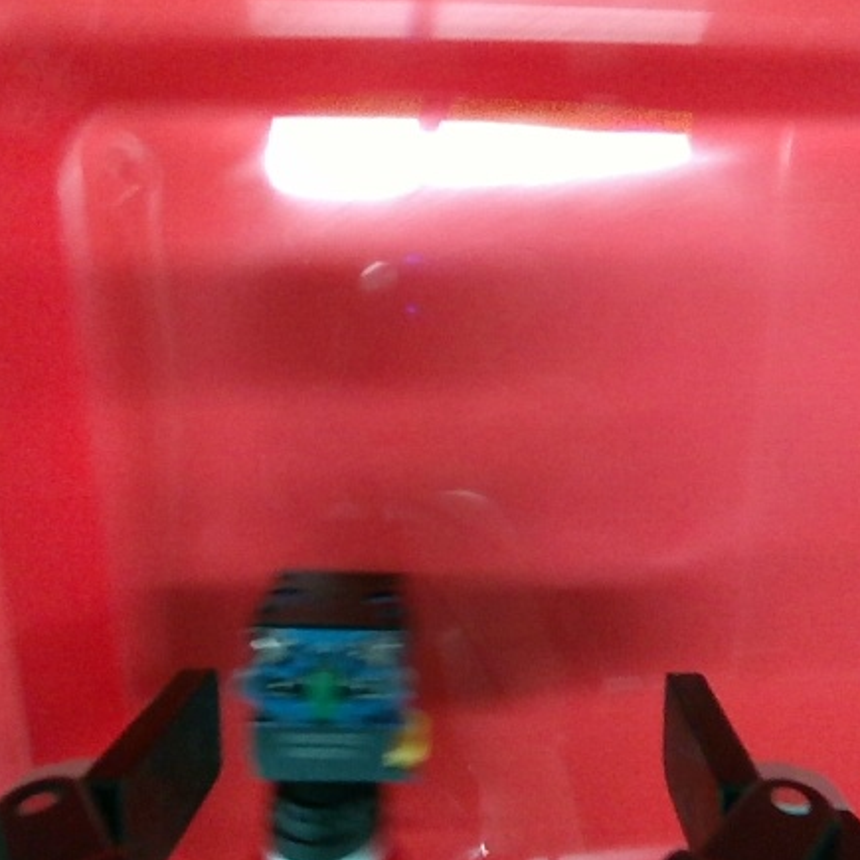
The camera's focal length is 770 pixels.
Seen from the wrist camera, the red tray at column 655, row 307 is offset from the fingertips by 5 cm to the right.
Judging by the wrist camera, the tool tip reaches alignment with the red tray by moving up.
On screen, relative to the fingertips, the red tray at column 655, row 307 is higher.
